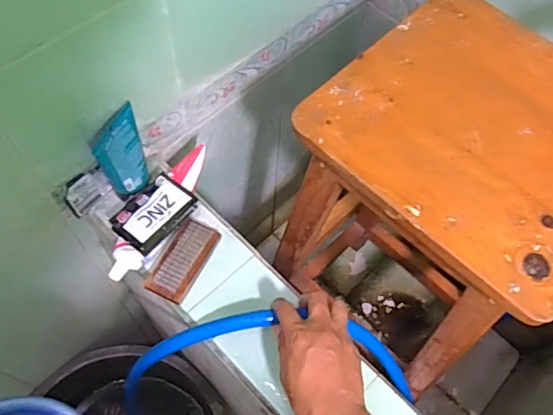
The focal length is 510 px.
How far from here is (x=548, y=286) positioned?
1.411 feet

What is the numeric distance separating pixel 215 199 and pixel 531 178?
582mm

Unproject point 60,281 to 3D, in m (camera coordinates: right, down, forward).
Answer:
(-0.308, 0.106, 0.732)

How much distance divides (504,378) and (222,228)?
0.880m

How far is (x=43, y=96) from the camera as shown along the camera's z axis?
48.5 cm

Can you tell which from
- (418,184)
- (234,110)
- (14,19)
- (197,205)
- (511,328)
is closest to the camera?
(14,19)

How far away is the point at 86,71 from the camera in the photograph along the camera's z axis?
505 mm

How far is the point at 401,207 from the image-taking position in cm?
46.5

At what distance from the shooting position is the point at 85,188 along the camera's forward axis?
2.063 ft

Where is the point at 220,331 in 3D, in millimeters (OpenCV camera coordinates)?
(-63, 140, 580)

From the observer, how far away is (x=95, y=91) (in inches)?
21.02

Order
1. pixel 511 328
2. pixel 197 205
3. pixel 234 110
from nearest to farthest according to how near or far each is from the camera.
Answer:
pixel 197 205 → pixel 234 110 → pixel 511 328

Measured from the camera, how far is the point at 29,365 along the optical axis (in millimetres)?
831

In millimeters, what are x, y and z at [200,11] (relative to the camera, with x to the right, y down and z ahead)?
(-86, -222, 580)

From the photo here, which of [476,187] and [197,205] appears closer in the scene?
[476,187]

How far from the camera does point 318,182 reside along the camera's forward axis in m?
0.576

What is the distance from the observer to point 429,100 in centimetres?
52.2

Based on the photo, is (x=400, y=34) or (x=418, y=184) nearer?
(x=418, y=184)

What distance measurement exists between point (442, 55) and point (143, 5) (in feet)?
1.037

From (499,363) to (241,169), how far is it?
0.774 m

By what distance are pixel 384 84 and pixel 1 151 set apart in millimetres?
387

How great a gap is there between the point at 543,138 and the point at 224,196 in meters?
0.597
